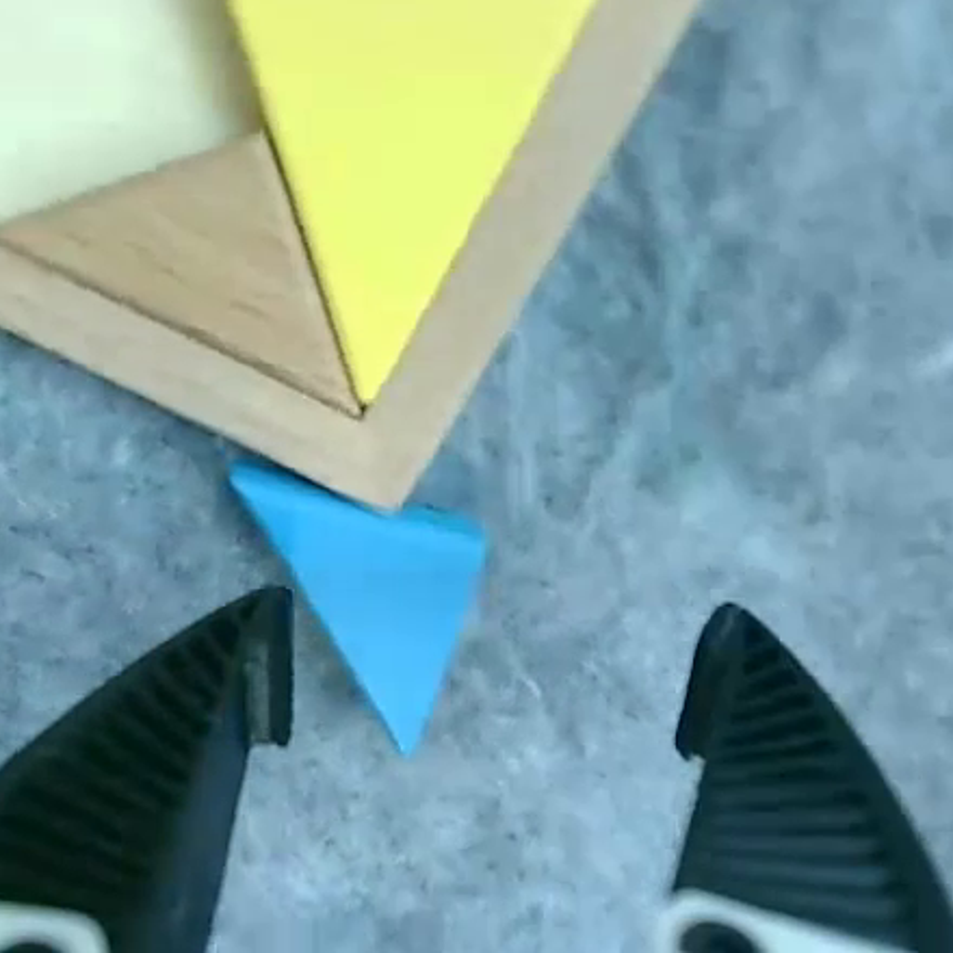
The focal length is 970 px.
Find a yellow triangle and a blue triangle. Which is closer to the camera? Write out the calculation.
Yellow triangle: pixel (408, 37), depth ~ 10.2 cm
Blue triangle: pixel (388, 579), depth ~ 12.6 cm
Compare the depths: 10.2 < 12.6
Closer: yellow triangle
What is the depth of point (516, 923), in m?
0.158
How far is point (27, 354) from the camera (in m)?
0.123
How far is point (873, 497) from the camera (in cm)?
12.9
